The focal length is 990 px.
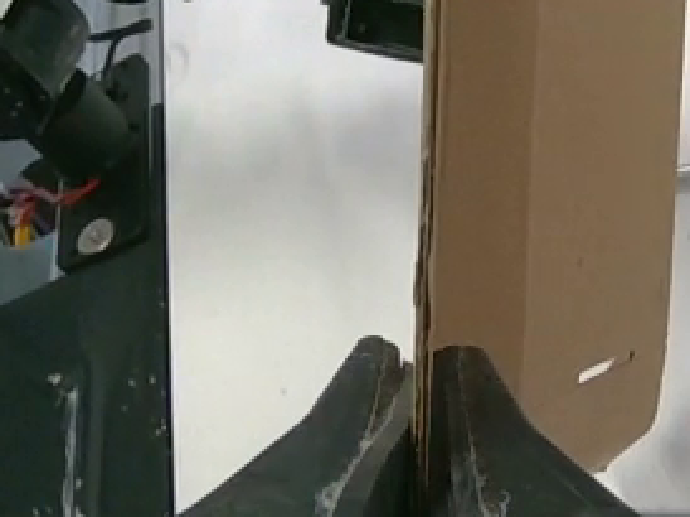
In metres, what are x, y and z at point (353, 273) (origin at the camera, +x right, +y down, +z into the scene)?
(0.006, 0.009, 0.572)

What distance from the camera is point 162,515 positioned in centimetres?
53.8

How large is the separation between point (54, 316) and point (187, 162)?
137 mm

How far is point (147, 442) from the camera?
571 millimetres

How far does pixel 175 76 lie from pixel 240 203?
0.557 feet

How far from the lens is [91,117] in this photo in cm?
69.8

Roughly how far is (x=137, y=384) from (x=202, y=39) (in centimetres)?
31.0

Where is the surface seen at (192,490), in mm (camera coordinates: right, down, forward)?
(-80, 123, 538)

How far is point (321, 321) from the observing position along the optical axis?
56.3 centimetres

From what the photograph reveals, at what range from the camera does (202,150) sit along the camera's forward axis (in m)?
0.71

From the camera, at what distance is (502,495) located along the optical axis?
8.7 centimetres

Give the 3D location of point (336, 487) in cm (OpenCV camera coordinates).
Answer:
(-0.1, 2.1, 9.0)

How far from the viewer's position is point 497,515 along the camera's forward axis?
0.269 ft

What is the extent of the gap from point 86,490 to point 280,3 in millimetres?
391

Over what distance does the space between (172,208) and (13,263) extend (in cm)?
13.1

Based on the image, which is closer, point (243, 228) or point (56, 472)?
point (56, 472)

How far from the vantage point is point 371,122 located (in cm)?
63.9

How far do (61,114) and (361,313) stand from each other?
27.0cm

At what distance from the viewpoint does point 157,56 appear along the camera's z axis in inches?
31.51
